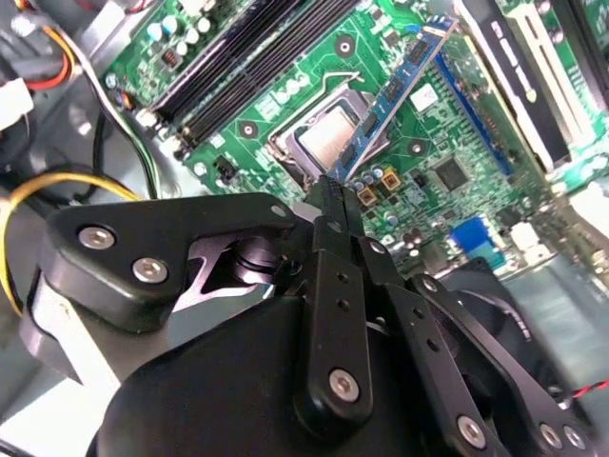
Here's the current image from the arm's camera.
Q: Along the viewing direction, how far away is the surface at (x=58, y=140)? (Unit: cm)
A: 25.6
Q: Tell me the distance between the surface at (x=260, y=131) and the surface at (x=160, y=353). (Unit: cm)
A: 18.4
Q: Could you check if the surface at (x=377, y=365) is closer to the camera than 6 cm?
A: No
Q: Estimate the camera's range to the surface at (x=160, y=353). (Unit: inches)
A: 2.9
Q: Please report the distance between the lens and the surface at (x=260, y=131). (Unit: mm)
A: 236
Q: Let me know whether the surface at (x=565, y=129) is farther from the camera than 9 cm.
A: Yes
